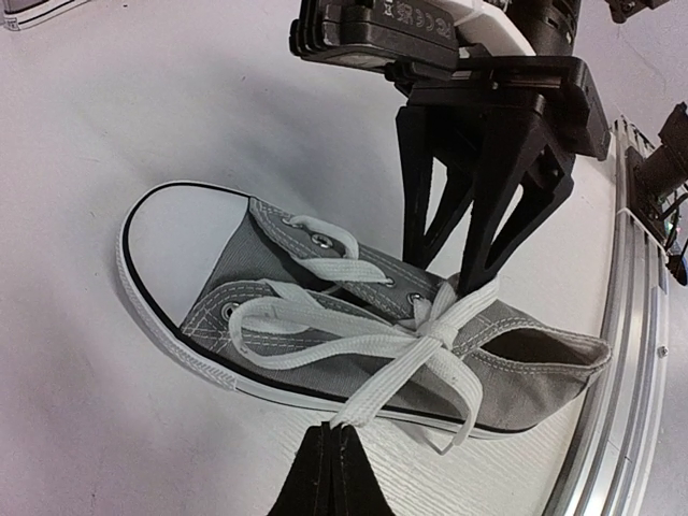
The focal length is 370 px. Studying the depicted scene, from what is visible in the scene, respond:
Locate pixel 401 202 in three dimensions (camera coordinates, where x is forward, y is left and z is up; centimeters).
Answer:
(25.6, -4.8, 3.5)

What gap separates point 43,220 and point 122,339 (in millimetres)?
97

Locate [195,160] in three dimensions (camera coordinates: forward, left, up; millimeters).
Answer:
(227, 93, 60)

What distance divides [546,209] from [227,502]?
204mm

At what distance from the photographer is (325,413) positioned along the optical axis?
172mm

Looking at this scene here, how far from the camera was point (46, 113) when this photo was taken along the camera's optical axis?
214mm

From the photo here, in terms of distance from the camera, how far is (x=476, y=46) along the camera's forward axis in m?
0.137

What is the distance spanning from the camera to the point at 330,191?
244mm

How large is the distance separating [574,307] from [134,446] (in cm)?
31.9

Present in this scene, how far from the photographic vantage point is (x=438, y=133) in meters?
0.168

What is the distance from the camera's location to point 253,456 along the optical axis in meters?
0.153

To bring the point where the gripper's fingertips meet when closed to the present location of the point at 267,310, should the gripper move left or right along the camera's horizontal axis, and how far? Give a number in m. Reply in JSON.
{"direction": "left", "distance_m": 0.027}

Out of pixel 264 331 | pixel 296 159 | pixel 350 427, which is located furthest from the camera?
pixel 296 159

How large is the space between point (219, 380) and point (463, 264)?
0.123 meters

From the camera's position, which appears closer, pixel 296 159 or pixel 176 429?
pixel 176 429

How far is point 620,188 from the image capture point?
381 millimetres

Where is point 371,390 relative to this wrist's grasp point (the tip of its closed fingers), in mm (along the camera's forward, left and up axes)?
(8, -10, 11)

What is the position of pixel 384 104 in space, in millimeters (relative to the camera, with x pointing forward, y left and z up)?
(311, -45, 132)

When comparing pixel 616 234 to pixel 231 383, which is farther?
pixel 616 234

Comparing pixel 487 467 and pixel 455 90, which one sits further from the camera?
pixel 487 467

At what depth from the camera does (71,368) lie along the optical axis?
14.5 centimetres

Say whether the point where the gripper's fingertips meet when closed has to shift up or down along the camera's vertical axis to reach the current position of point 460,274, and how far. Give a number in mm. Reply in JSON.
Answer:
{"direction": "up", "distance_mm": 42}

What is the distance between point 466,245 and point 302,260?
6.8 centimetres

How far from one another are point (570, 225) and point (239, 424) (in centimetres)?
33.3

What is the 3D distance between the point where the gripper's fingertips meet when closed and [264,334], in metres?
0.063

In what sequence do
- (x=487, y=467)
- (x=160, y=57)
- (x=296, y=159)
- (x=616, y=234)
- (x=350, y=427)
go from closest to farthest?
(x=350, y=427)
(x=487, y=467)
(x=296, y=159)
(x=160, y=57)
(x=616, y=234)

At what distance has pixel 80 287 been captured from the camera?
0.166 m
